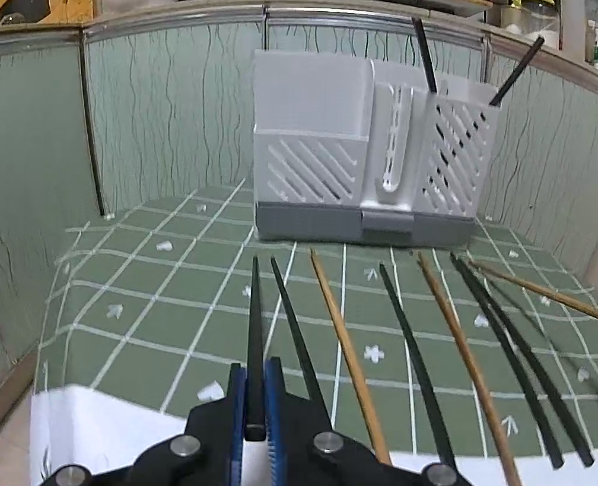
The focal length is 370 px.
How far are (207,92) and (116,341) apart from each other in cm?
64.6

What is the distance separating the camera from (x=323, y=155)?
1.077ft

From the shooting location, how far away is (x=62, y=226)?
0.742 metres

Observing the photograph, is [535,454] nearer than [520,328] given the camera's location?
Yes

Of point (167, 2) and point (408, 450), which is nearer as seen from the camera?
point (408, 450)

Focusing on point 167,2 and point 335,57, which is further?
point 167,2

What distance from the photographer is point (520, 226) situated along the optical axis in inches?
29.52

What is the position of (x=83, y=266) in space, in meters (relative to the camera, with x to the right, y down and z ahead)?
(-0.200, 0.018, 0.299)

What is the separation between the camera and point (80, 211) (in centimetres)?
80.6

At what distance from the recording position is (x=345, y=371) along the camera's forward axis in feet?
0.731

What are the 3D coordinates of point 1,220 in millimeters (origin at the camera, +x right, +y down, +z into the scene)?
(-573, -64, 538)

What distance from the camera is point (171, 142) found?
790 millimetres

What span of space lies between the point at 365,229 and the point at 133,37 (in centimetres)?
70.2

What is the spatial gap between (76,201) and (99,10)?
23.16 inches

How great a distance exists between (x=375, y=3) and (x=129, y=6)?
533 millimetres

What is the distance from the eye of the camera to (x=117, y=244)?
1.094ft

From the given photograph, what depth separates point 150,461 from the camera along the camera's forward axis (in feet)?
0.210
